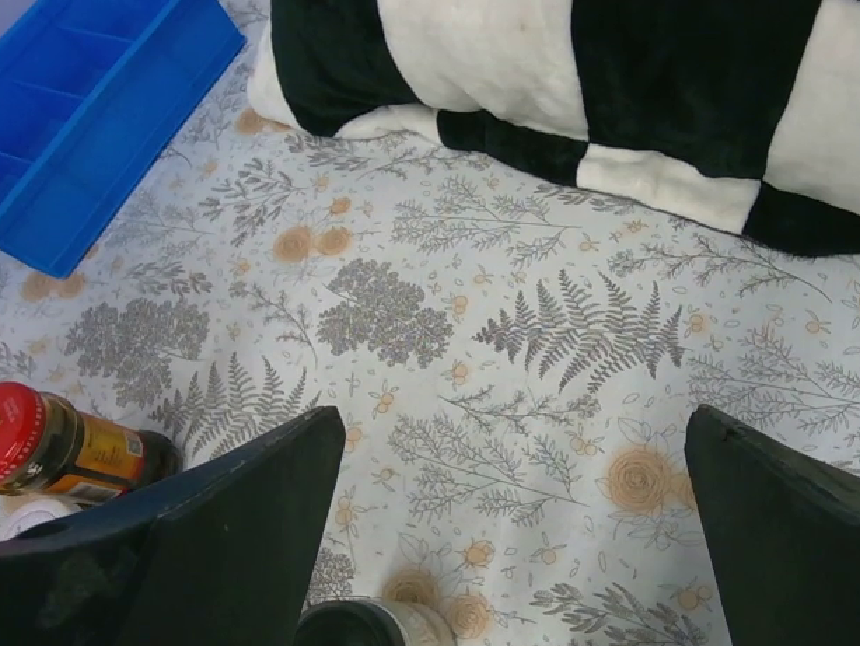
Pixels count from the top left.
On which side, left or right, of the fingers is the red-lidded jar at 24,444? To grasp the red-lidded jar at 24,444, the jaws have to slide left.
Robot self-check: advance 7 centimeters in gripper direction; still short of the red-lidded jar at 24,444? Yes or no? yes
